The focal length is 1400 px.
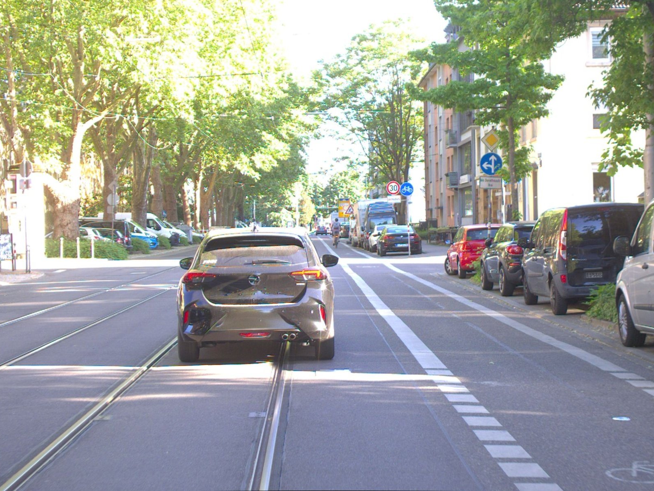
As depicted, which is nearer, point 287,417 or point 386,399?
point 287,417

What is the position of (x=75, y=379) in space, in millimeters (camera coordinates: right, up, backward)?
(-2450, -1292, -13659)

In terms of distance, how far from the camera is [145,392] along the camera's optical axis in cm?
1257

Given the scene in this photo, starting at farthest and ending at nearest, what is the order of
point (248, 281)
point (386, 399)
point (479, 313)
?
point (479, 313), point (248, 281), point (386, 399)

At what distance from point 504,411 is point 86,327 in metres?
10.4

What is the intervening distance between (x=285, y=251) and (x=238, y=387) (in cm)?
227

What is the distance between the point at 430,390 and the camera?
12.6 meters

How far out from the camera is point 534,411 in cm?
1149

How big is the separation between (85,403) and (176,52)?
4789 centimetres

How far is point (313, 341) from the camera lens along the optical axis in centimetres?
1422

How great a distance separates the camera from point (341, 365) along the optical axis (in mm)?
14669

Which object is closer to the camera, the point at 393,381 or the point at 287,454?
the point at 287,454

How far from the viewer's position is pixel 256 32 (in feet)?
207

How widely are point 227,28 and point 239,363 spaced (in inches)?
1817

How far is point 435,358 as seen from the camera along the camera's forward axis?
51.2 ft

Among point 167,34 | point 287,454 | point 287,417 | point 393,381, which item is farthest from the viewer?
point 167,34

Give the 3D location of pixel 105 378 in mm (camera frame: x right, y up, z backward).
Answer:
(-2159, -1284, -13630)

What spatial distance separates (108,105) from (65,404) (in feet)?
225

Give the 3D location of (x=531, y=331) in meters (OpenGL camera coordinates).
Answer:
(2.89, -1.21, -19.82)

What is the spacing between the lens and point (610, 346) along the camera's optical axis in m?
17.8

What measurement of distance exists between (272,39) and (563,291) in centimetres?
4725

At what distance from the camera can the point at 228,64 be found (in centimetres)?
6583

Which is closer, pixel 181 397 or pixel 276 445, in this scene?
pixel 276 445
